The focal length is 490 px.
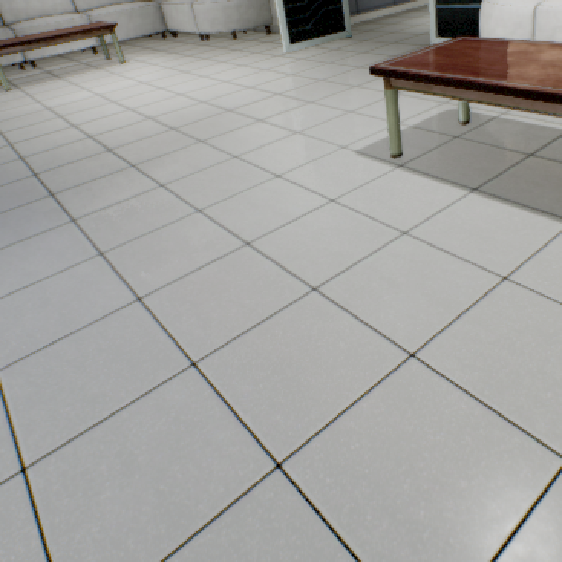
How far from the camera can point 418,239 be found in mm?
2014

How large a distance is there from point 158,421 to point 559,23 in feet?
11.0

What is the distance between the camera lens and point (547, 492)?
1.13 meters

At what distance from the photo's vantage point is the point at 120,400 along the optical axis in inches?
65.7

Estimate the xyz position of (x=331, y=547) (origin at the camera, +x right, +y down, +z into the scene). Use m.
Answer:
(0.12, 0.56, 1.17)

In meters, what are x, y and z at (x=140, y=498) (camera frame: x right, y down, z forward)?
(-0.33, 0.52, 1.38)

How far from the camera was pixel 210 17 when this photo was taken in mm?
7042

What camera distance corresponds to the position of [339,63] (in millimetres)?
4883

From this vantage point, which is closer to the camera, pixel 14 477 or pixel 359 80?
pixel 14 477

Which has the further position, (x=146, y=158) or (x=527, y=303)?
(x=146, y=158)

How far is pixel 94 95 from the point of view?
5.38m

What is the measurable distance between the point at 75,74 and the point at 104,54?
84cm

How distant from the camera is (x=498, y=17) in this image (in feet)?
10.7

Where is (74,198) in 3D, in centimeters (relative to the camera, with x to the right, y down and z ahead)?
(-120, -52, 308)

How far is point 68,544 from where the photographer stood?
1339 millimetres

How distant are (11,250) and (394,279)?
1.94 meters

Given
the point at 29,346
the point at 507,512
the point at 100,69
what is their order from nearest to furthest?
1. the point at 507,512
2. the point at 29,346
3. the point at 100,69

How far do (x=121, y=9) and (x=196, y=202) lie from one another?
6.84m

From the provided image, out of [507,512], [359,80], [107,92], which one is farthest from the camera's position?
[107,92]

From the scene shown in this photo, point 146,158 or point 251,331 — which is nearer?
point 251,331

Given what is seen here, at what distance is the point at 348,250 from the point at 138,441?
102 centimetres

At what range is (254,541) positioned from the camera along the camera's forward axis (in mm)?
1226

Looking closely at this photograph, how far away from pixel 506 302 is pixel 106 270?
1.68 m
